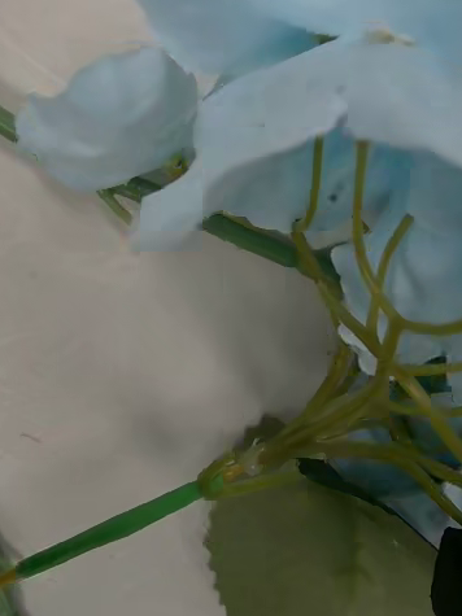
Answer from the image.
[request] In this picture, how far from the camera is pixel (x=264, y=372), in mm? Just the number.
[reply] 141
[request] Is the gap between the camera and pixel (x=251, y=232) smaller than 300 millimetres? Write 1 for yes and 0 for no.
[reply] 1
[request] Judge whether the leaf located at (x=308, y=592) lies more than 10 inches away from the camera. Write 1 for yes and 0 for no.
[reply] 0
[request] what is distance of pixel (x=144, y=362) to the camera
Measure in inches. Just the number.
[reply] 5.5
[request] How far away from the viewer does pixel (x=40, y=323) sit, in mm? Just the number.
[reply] 136
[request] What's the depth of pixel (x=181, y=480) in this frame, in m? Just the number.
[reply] 0.149
